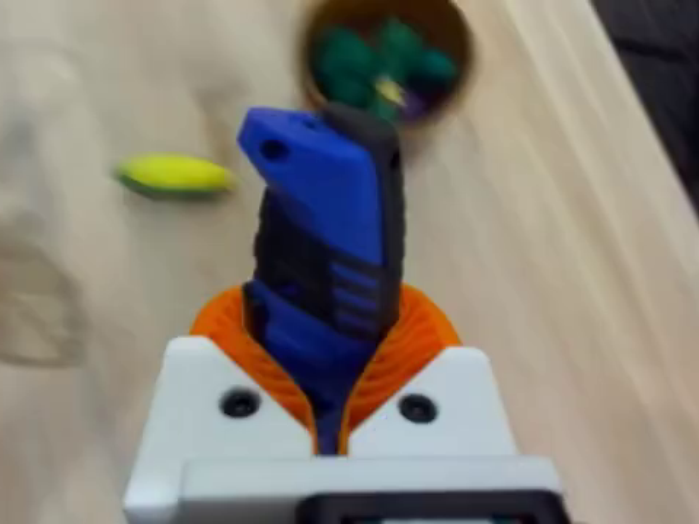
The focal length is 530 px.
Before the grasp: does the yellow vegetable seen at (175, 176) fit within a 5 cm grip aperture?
Yes.

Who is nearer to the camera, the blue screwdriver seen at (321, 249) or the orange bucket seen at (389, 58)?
The blue screwdriver.

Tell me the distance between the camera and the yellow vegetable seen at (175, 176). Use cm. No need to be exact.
~44 cm.

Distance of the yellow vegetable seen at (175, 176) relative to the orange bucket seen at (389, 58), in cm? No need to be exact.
~21 cm.

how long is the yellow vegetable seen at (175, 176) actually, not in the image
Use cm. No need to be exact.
~10 cm.

